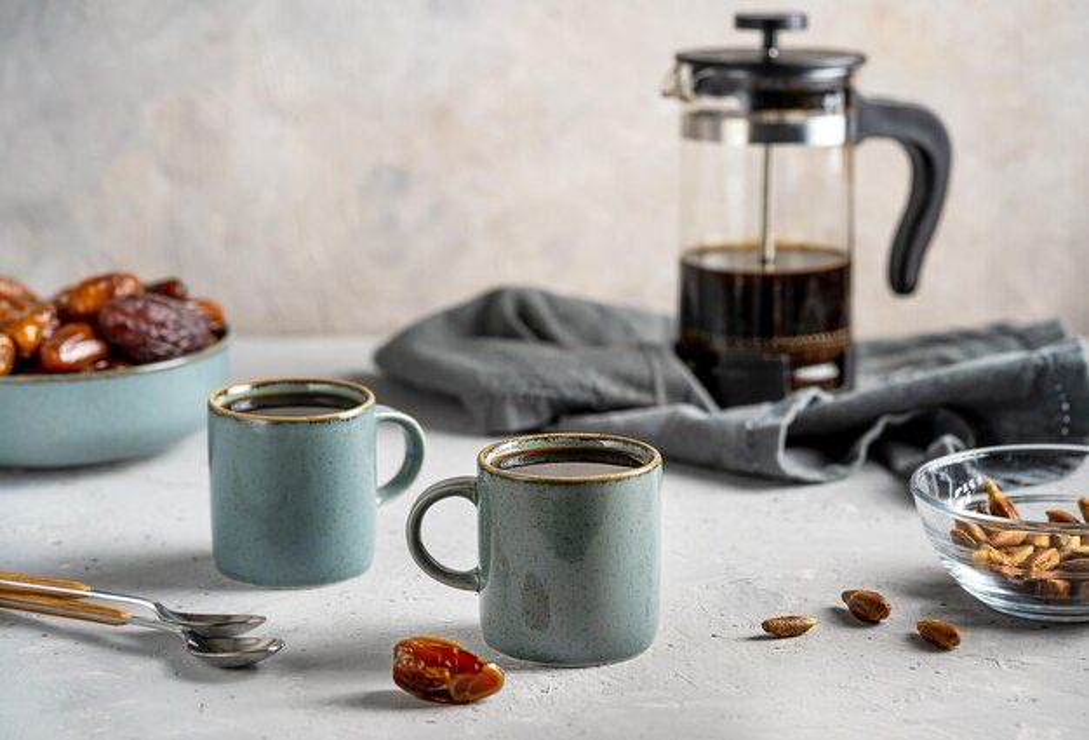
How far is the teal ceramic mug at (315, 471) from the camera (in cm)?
103.0
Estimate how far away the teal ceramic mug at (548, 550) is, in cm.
94.3
